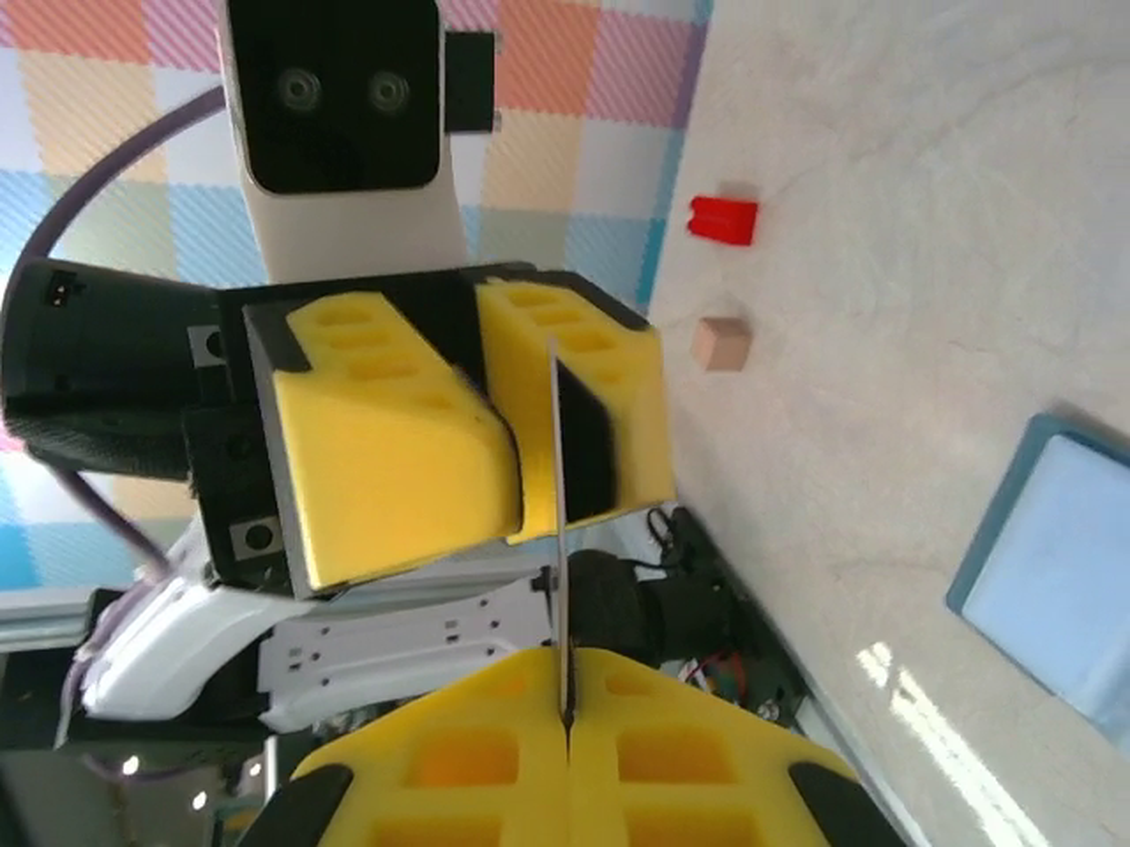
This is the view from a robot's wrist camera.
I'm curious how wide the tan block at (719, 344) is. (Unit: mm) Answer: 41 mm or so.
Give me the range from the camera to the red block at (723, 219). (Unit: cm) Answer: Looks like 50.4 cm.
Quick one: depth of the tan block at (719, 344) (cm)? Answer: I'd estimate 50.3 cm.
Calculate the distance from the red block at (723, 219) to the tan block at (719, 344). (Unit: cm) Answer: The distance is about 9.2 cm.
